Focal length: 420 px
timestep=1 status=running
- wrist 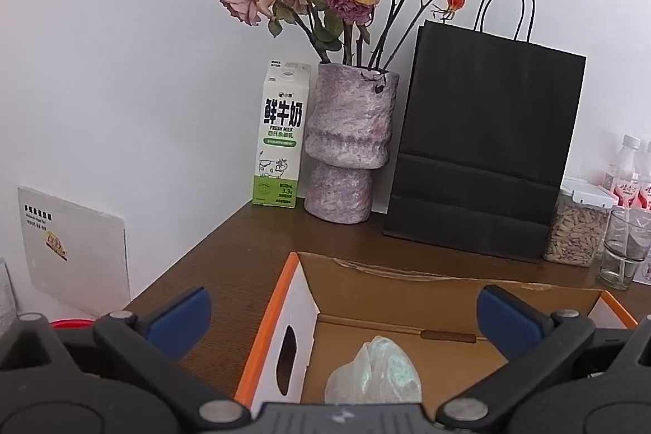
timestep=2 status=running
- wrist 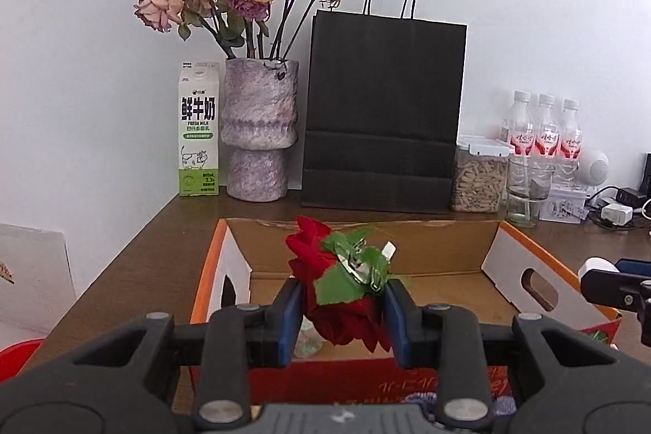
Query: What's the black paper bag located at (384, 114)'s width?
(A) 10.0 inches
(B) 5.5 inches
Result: A
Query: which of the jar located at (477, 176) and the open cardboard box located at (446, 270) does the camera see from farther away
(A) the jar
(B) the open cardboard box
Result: A
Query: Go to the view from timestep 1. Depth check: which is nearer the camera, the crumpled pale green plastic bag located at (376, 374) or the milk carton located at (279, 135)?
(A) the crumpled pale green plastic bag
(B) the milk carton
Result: A
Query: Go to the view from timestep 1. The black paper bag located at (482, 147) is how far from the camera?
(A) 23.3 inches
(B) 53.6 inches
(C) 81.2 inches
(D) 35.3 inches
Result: A
